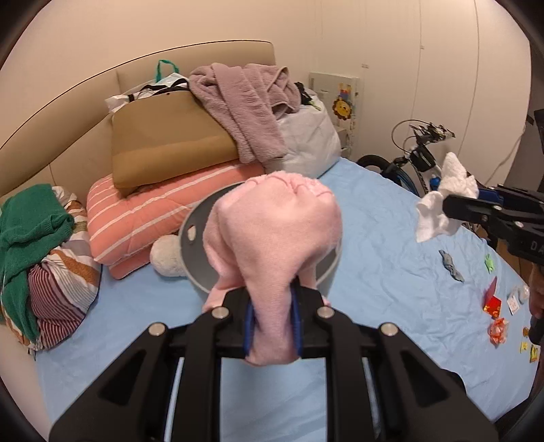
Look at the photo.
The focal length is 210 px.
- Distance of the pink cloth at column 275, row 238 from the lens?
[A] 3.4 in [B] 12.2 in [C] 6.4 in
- [A] 3.4 in
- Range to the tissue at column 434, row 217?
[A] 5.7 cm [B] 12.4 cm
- [B] 12.4 cm
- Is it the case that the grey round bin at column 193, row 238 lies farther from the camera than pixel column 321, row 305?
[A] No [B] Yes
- [B] Yes
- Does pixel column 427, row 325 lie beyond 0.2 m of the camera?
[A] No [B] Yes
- [B] Yes
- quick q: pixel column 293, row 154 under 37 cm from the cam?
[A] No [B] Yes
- [A] No
